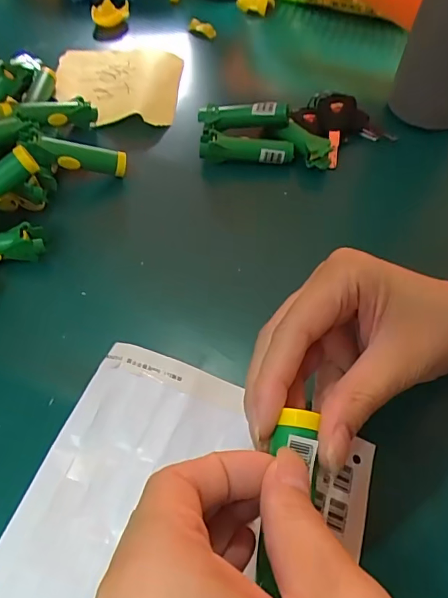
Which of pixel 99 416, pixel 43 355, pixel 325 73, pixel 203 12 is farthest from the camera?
pixel 203 12

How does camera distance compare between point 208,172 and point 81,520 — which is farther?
point 208,172

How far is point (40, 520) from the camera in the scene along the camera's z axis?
0.217 meters

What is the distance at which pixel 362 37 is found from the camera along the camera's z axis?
52.1cm

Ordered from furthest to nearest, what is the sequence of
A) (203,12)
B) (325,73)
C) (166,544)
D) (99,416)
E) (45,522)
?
(203,12) → (325,73) → (99,416) → (45,522) → (166,544)

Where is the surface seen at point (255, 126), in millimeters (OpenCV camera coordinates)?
(27, -149, 408)

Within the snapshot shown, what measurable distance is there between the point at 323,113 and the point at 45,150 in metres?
0.240

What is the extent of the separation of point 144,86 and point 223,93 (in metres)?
0.207

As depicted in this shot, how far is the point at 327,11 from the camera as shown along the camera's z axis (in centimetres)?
58.0

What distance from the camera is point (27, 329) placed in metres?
0.330

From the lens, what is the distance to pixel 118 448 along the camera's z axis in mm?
237

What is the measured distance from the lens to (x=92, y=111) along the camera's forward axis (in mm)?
419

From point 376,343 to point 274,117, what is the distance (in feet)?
0.862

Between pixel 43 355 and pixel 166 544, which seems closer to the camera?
pixel 166 544

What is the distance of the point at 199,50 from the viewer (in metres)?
0.569

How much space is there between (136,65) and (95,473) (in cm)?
40.3

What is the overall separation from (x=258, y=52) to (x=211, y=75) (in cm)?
8.2

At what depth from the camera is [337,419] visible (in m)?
0.181

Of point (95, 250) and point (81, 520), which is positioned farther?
point (95, 250)

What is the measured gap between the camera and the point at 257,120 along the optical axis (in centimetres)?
40.4

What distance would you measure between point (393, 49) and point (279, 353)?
47.5 centimetres

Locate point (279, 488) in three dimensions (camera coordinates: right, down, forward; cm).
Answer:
(1.7, 6.0, 15.0)

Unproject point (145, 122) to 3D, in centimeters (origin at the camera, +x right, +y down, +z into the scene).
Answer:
(-7.0, -15.8, 42.5)
